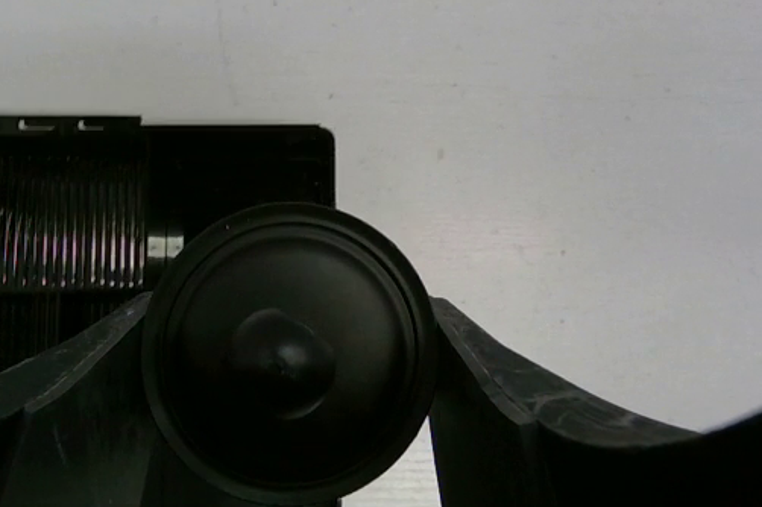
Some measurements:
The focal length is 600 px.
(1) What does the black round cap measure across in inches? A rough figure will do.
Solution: about 2 in
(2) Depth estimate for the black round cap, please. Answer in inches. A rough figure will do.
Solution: about 4 in
